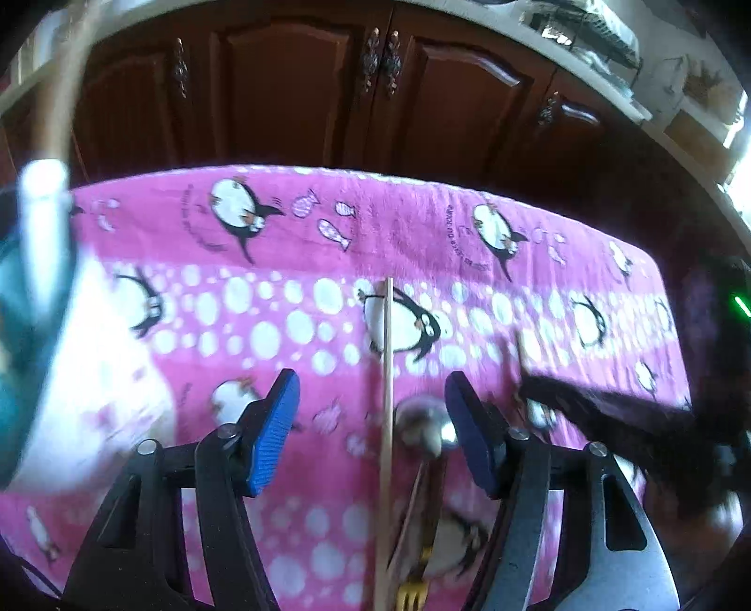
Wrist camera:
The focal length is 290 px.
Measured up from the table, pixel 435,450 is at 0 millimeters.
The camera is 162 millimeters above the table.
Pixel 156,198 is 44 millimeters above the table.
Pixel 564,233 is 43 millimeters above the table.
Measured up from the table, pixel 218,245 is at 20 millimeters.
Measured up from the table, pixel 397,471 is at 0 millimeters.
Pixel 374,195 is 43 millimeters above the table.
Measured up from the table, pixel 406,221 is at 34 millimeters.
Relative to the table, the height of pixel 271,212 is 35 millimeters.
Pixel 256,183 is 47 millimeters above the table.
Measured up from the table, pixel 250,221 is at 31 millimeters.
